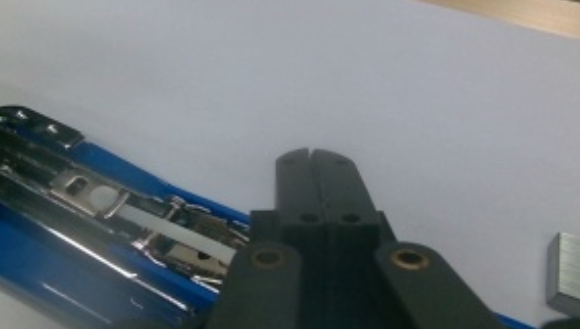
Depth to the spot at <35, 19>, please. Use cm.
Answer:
around 25.5 centimetres
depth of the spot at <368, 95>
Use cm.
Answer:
around 21.1 centimetres
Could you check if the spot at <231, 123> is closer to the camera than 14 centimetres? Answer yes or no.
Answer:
no
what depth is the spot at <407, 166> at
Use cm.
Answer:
around 17.9 centimetres
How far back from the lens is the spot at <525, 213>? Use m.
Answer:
around 0.164 metres
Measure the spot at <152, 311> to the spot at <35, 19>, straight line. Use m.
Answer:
around 0.228 metres
